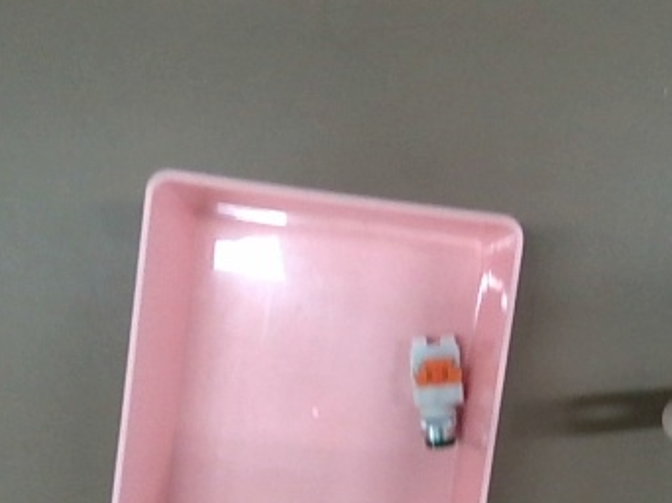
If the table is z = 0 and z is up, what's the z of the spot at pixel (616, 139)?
0 mm
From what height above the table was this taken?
592 mm
